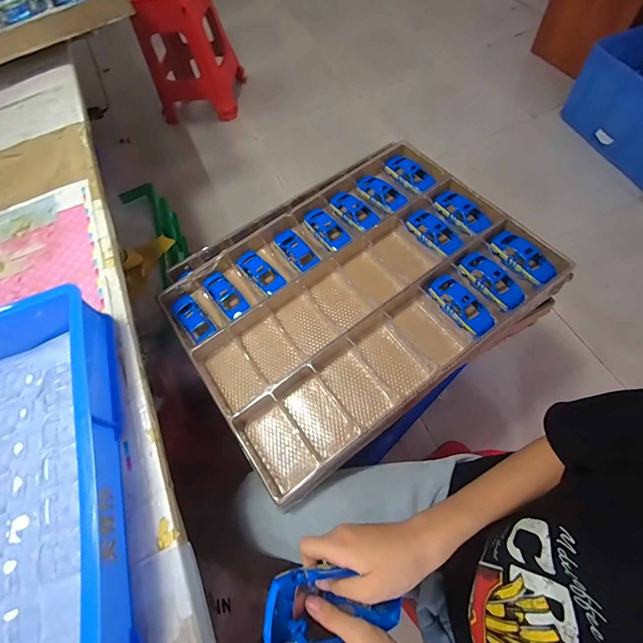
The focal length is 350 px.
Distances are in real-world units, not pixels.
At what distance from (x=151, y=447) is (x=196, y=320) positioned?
0.305 meters

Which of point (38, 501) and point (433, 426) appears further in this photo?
point (433, 426)

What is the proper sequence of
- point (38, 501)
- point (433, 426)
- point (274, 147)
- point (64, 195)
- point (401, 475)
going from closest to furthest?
point (38, 501)
point (401, 475)
point (64, 195)
point (433, 426)
point (274, 147)

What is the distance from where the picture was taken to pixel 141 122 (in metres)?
1.940

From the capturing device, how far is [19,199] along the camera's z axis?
633 millimetres

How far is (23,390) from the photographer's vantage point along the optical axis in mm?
448

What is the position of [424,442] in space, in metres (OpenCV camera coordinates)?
(0.322, 0.378, 1.084)

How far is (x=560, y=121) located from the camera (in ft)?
5.240

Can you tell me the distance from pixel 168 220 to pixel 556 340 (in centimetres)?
134.9

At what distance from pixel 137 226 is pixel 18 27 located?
0.468 metres

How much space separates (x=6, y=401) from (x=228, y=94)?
185.6cm

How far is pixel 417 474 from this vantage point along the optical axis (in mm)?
533

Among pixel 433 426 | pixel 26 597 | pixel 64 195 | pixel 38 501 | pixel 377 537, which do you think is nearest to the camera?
pixel 377 537

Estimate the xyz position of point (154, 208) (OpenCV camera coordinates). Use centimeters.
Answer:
(-51.8, -34.9, 107.3)

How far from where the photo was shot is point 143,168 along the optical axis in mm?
1757

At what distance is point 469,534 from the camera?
315 millimetres

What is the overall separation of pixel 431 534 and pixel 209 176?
1.721 m

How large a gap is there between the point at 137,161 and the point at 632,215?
7.680 ft

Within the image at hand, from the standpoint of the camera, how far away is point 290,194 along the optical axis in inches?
61.61

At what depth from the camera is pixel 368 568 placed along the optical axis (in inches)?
11.70

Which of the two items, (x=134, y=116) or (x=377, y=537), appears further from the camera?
(x=134, y=116)

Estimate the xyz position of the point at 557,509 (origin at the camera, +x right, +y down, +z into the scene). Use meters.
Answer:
(0.196, 0.156, 0.289)

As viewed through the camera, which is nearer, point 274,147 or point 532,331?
point 532,331
